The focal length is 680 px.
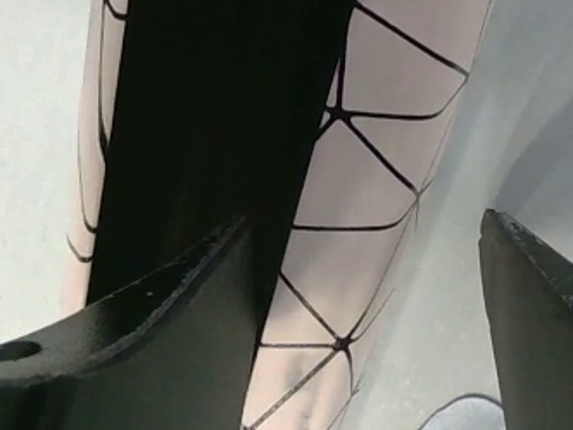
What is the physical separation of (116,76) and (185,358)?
0.199 feet

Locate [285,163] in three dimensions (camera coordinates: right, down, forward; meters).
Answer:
(0.000, -0.010, 0.128)

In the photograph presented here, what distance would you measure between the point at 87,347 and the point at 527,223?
3.94 inches

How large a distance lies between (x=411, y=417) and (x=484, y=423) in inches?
0.75

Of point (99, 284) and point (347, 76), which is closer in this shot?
point (347, 76)

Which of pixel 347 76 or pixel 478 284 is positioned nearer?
pixel 347 76

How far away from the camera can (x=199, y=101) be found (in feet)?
0.425

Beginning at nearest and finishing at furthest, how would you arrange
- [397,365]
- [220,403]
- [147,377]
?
1. [147,377]
2. [220,403]
3. [397,365]

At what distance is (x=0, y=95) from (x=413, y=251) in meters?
0.126

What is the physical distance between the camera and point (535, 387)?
10.2 centimetres

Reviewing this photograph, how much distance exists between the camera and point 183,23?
12.5cm

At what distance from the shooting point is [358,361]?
160mm

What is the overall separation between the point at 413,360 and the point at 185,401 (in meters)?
0.087

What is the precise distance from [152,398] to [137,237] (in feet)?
0.209

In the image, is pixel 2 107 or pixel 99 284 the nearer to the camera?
pixel 99 284

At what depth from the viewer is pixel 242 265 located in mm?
134

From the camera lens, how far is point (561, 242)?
0.144m

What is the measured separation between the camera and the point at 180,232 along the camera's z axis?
0.467 feet

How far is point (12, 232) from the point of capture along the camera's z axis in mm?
219

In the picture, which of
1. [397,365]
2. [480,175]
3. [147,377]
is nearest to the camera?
[147,377]

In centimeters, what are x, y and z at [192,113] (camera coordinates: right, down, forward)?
(-1.8, -2.0, 13.1)

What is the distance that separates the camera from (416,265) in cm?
16.2

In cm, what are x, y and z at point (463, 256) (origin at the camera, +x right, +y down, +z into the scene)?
(4.1, 0.9, 15.6)
